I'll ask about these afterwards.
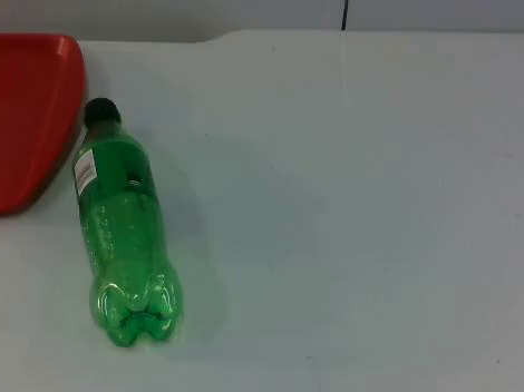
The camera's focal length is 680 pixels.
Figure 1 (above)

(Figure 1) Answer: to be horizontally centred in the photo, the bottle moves right.
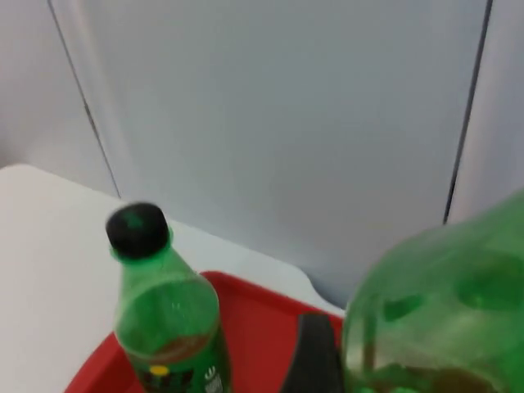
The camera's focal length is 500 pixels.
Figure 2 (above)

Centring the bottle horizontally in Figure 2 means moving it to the right.
